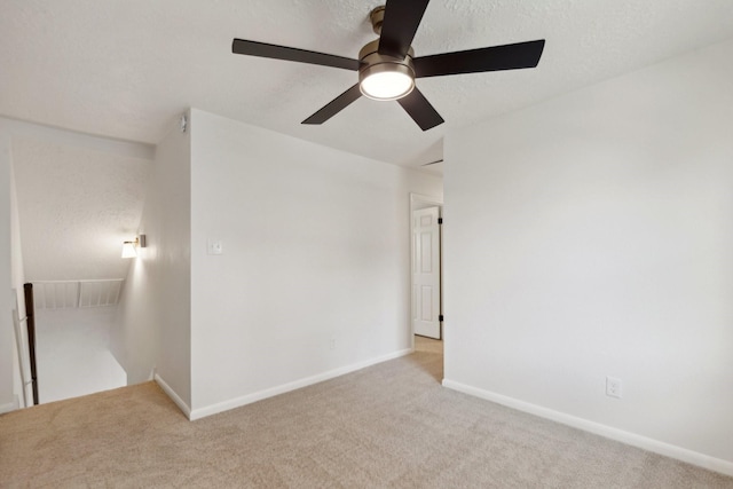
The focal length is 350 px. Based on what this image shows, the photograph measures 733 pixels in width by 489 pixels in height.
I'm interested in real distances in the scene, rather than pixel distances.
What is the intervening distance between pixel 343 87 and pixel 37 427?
124 inches

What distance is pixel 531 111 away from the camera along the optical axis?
8.71 ft

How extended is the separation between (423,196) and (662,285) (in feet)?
9.11

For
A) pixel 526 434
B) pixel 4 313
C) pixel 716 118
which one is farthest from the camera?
pixel 4 313

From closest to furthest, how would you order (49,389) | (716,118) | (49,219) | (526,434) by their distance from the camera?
(716,118)
(526,434)
(49,219)
(49,389)

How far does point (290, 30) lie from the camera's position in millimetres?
1745

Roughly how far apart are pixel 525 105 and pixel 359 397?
2657 millimetres

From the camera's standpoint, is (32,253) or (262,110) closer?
(262,110)

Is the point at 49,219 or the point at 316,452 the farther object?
the point at 49,219

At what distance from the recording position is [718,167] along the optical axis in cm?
194

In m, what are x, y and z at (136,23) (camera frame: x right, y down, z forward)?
(-1.09, -1.05, 1.68)

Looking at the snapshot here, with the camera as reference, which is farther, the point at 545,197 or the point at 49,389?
the point at 49,389

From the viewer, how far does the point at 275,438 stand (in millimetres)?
2334

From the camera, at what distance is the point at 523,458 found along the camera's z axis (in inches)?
82.3

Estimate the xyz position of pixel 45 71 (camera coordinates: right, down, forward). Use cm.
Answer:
(-187, -101, 207)

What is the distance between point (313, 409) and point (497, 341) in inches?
61.6

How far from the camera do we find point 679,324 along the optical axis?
2.05 m

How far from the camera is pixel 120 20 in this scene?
5.43 ft

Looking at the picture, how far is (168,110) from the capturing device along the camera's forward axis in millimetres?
2656

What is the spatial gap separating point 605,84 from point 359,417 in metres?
2.84

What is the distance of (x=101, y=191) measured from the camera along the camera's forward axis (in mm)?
3594

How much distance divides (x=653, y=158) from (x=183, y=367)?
3522 mm

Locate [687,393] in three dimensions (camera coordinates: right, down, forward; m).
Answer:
(1.84, 0.85, 2.03)
